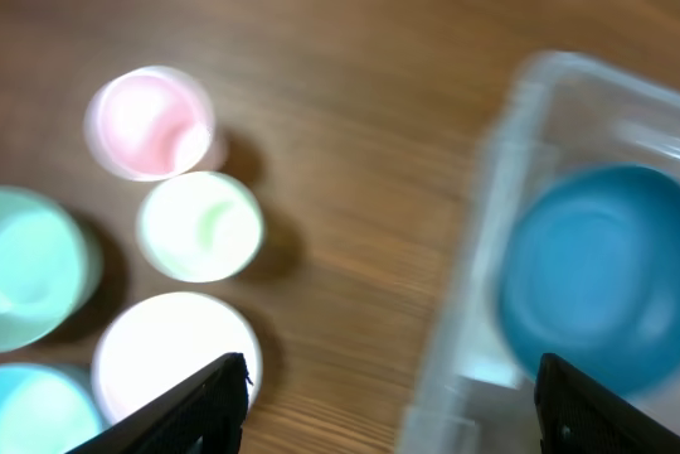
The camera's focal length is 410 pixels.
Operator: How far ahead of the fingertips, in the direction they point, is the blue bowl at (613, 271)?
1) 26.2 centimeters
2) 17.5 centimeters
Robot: 1) 26.2 centimeters
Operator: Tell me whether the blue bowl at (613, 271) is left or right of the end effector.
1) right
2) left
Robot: 1) right
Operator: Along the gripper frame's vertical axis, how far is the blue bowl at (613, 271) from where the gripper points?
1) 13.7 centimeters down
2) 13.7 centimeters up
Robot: 1) 13.7 centimeters down
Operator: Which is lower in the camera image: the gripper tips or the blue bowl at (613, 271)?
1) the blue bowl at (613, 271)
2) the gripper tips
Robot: 2) the gripper tips
